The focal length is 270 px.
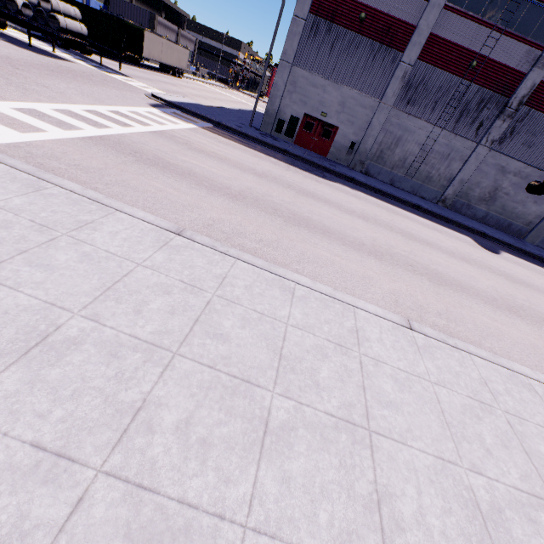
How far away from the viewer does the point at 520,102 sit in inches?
736

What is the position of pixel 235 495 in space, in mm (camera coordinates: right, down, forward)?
(-316, 1914, 2324)

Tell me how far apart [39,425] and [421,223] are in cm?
1725

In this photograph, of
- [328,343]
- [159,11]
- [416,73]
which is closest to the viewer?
[328,343]

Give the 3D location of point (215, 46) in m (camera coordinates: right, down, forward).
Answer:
(-15.64, -62.43, 75.25)

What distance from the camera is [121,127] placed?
35.3 ft

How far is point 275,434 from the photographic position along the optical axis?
2.86 metres

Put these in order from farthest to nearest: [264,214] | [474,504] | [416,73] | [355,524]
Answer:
1. [416,73]
2. [264,214]
3. [474,504]
4. [355,524]

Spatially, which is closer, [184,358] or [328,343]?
[184,358]

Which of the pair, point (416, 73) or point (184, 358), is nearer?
point (184, 358)

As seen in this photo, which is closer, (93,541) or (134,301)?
(93,541)

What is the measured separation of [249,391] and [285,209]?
7336 mm

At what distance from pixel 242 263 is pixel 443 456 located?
4101 mm

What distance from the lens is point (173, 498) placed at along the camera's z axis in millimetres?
2178

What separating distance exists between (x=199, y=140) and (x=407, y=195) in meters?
15.8

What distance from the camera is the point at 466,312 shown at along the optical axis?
7.70m

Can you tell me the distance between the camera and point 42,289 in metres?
3.32

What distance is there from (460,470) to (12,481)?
441 centimetres

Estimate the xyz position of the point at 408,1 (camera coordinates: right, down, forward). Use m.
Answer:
(8.74, -17.34, 17.42)

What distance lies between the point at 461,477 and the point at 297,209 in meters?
8.35

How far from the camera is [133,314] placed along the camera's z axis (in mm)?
3469

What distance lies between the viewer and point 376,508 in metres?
2.62

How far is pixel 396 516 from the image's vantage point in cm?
262
